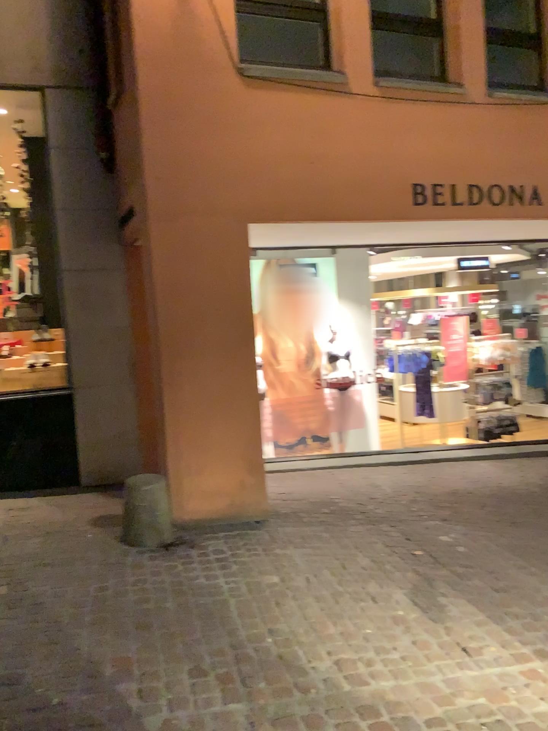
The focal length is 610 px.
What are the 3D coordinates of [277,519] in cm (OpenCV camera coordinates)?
(3, 120, 448)

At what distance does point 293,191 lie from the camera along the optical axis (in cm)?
454

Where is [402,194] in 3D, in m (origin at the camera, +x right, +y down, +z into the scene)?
(1.04, -1.31, 4.86)

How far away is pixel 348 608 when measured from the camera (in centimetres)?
314

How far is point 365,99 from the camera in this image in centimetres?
470

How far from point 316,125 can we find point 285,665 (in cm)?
367

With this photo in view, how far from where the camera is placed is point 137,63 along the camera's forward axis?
4.07m

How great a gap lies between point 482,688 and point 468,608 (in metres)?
0.69

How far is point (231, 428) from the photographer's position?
4.42 metres

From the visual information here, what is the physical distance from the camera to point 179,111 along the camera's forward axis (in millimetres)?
4191

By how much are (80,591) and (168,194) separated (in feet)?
8.45

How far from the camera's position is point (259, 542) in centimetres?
401

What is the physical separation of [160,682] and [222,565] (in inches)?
46.7

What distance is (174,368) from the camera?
4246 mm

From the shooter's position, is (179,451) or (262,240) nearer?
(179,451)

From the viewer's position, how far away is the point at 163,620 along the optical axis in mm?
2957

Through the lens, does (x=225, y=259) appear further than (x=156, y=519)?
Yes

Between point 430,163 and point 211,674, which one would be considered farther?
point 430,163

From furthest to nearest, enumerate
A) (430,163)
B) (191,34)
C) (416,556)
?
(430,163) → (191,34) → (416,556)

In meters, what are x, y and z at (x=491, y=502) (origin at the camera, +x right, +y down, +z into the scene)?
(1.80, 1.20, 5.00)

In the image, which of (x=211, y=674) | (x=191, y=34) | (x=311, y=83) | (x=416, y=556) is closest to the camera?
(x=211, y=674)

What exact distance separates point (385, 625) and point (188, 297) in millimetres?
2452

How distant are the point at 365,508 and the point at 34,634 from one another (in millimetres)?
2703
